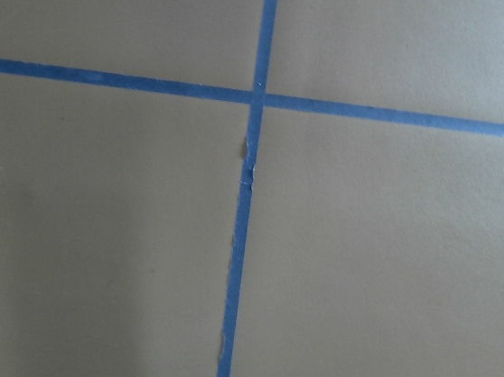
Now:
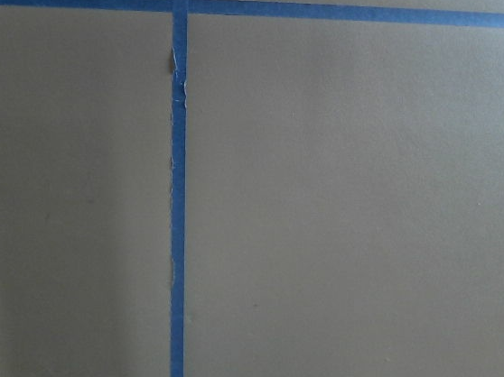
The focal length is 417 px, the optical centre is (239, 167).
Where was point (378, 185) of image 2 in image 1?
[423, 276]
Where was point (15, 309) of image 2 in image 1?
[67, 371]
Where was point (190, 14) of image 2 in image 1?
[265, 108]
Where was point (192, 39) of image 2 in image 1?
[265, 129]
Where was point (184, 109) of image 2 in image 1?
[250, 191]
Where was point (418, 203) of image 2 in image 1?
[459, 296]
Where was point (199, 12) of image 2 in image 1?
[273, 106]
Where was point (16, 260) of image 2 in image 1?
[75, 322]
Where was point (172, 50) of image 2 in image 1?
[246, 138]
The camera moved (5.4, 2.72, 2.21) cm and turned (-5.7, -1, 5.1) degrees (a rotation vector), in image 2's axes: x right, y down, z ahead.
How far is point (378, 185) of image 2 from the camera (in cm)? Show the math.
Same point in image 1: (423, 276)
Lens distortion: small
Without the rotation = (423, 276) rotated by (5.7, 1, -5.1) degrees = (435, 217)
Parallax in x = 435 - 378 = 57 px
Pixels from centre = 435 - 239 = 196 px
Depth = (focal length * move right - pixels from centre * move ahead) / parallax = (417 * 5.4 - 196 * 2.21) / 57 = (2251.8 - 433.16) / 57 = 1818.64 / 57 = 31.9 cm
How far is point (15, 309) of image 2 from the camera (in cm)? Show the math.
Same point in image 1: (67, 371)
Lens distortion: small
Without the rotation = (67, 371) rotated by (5.7, 1, -5.1) degrees = (99, 334)
Parallax in x = 99 - 15 = 84 px
Pixels from centre = 99 - 239 = -140 px
Depth = (focal length * move right - pixels from centre * move ahead) / parallax = (417 * 5.4 - (-140) * 2.21) / 84 = (2251.8 - (-309.4)) / 84 = 2561.2 / 84 = 30.5 cm
